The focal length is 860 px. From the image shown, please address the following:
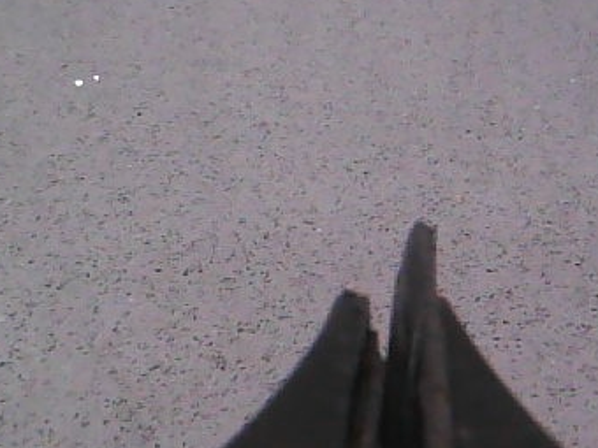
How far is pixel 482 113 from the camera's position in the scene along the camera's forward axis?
526 mm

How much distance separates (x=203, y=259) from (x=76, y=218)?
0.081 metres

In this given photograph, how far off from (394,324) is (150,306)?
0.307 metres

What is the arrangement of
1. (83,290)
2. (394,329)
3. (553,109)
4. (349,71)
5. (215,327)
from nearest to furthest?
(394,329)
(215,327)
(83,290)
(553,109)
(349,71)

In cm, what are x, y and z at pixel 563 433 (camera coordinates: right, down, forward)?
(10.8, 8.5, 34.9)

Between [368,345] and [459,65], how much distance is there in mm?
483

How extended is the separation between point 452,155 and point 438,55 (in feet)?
0.386

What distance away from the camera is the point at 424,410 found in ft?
0.301

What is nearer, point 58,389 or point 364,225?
point 58,389

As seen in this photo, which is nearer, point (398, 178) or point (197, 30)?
point (398, 178)

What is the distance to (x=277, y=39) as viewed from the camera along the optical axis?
616 mm

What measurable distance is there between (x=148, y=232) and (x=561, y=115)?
25.6 cm

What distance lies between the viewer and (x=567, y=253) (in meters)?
0.425

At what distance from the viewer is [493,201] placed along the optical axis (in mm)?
461

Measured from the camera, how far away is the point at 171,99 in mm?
566

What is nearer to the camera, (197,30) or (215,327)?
(215,327)

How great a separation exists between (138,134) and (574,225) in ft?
0.872

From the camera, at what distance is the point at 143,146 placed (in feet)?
1.731

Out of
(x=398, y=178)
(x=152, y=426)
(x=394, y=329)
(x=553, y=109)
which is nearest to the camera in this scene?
(x=394, y=329)

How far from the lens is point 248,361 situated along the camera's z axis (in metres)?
0.394

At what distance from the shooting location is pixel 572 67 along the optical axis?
0.557 metres

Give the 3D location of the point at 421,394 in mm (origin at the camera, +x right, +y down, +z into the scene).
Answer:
(13, 19, 95)

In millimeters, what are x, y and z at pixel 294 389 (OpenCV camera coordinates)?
(0, 18, 95)
